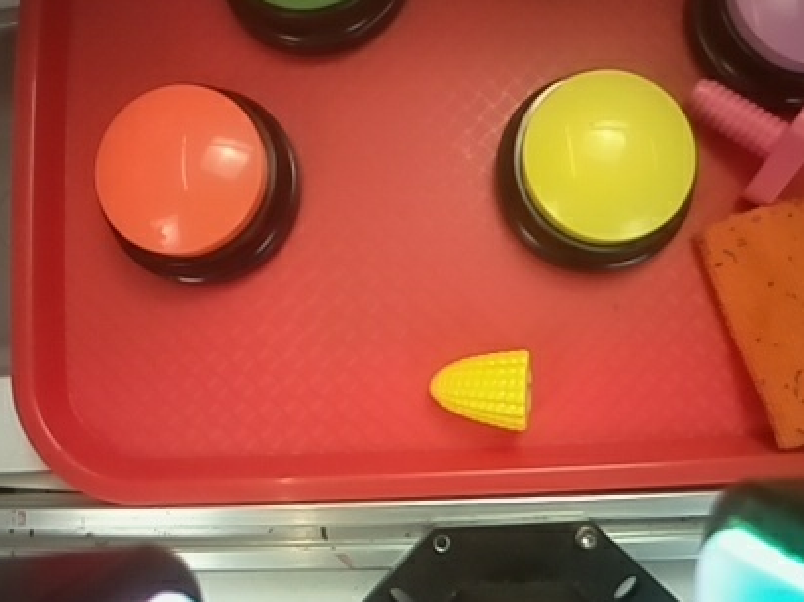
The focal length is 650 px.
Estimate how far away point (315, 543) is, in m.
0.27
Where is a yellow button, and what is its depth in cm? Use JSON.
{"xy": [605, 160], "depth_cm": 26.1}
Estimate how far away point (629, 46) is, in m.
0.30
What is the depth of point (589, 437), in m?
0.29
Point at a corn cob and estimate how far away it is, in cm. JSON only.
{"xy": [484, 389], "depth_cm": 26.8}
